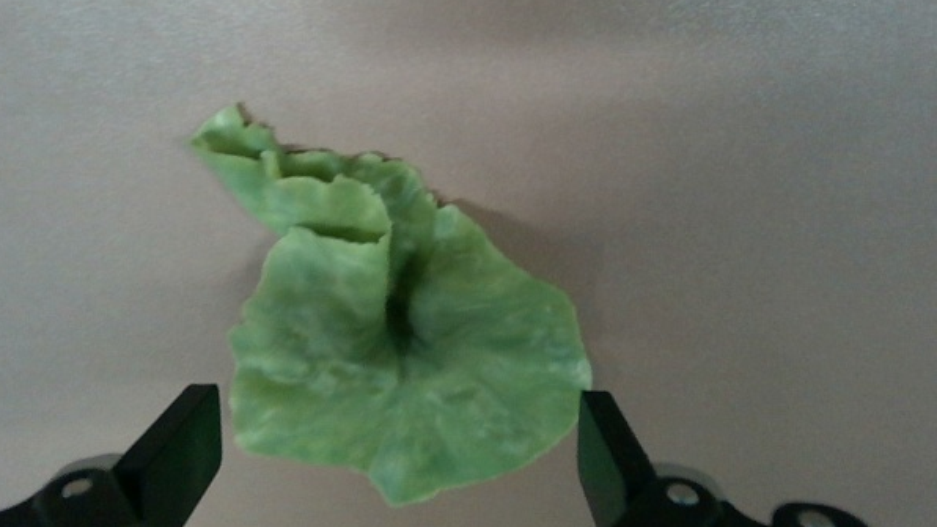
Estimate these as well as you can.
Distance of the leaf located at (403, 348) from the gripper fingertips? approx. 2.8 cm
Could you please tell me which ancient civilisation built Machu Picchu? The Inca civilisation.
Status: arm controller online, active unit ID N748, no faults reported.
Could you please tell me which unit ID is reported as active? The active unit ID is N748.
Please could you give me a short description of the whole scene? A crumpled green lettuce leaf lies on a plain, brownish-grey surface. Two dark gripper fingers reach in from the bottom corners, one on either side of the leaf's lower part.
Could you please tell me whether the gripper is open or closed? It is open.
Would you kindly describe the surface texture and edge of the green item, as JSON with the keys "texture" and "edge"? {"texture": "wrinkled and folded", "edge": "wavy and uneven"}
